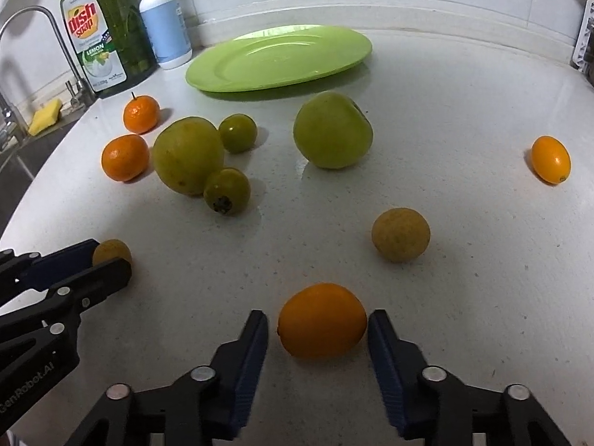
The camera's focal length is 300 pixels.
### For the longest reach from an image edge to the green dish-soap bottle at (101, 35), should the arm enter from the right or left edge?
A: right
B: left
A: right

### With x counting up from the image's left edge, would assigning the green dish-soap bottle at (101, 35)'s x to the orange at (322, 320) by mistake give an x that is too small or too large?
A: too large
B: too small
B: too small

### Imagine walking toward the camera from a point far beyond both objects along its line of sight. Which would you reach second, the orange at (322, 320) or the green dish-soap bottle at (101, 35)?
A: the orange
B: the green dish-soap bottle
A: the orange

